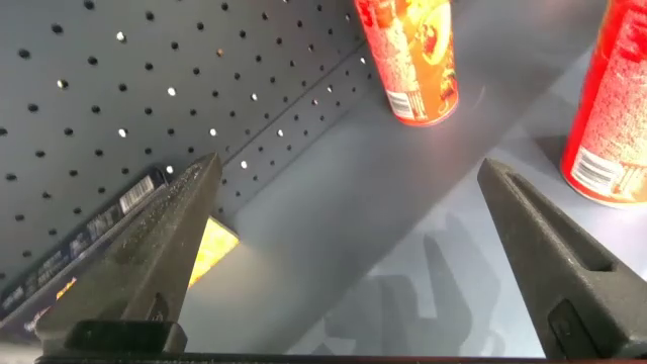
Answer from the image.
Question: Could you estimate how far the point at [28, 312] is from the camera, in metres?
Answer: Approx. 0.243 metres.

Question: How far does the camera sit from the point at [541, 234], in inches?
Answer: Approx. 3.5 inches.

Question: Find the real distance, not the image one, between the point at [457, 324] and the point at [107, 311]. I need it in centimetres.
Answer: Approx. 21.5 centimetres.

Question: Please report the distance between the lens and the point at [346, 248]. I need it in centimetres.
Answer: Approx. 28.4 centimetres.

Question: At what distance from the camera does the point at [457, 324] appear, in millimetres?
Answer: Approx. 222 millimetres.

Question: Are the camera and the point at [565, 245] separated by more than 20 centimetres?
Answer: Nope.

